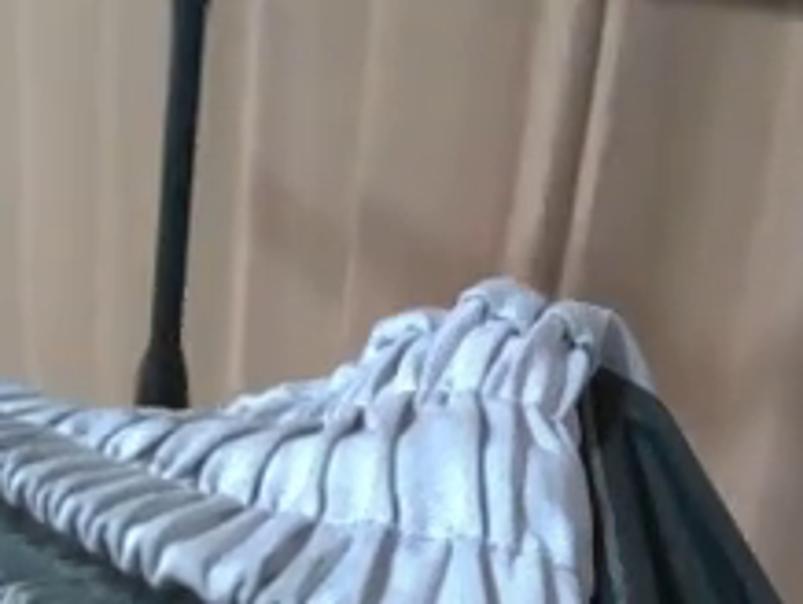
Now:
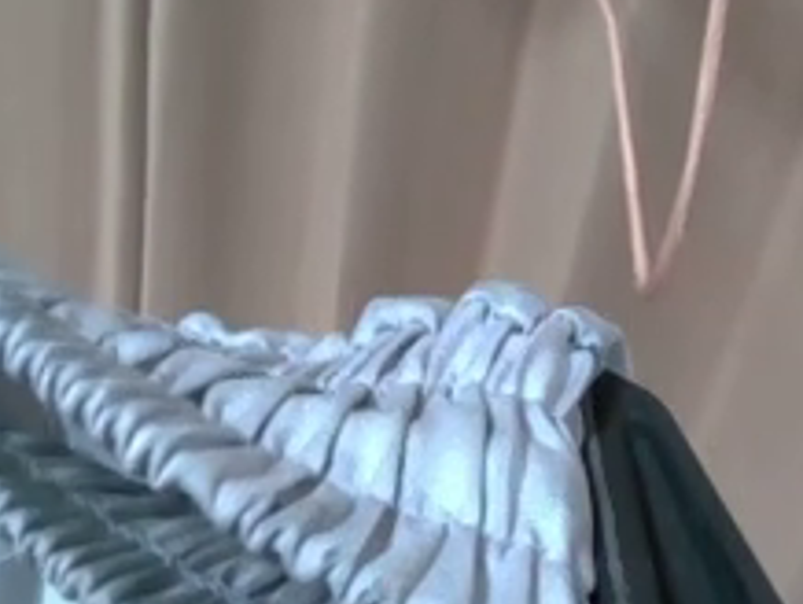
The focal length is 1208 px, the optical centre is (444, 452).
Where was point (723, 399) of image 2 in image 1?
out of view
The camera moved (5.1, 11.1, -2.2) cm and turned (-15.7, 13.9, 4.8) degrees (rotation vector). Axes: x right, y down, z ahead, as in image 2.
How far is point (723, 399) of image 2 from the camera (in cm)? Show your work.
Match in image 1: out of view, so can't triangulate
Depth ≈ 82.3 cm
